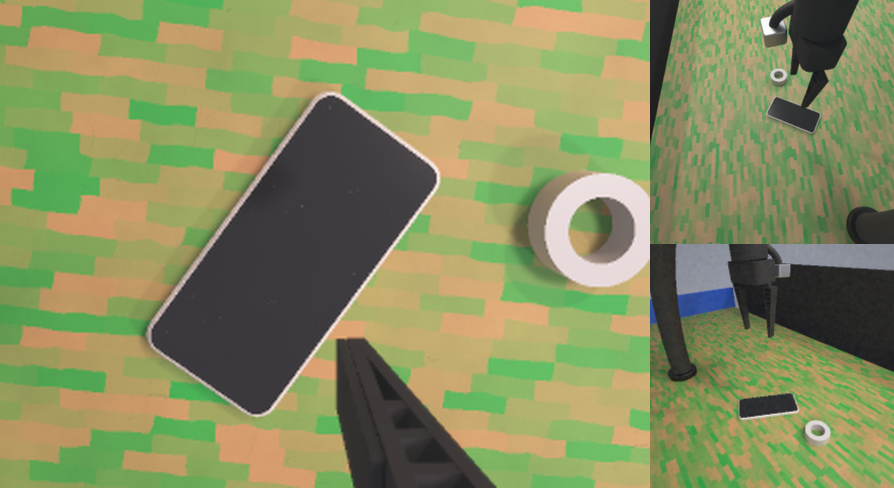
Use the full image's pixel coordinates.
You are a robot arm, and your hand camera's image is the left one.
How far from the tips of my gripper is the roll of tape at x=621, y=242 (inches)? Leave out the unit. 10.7
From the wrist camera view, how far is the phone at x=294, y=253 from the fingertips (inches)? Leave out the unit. 7.6
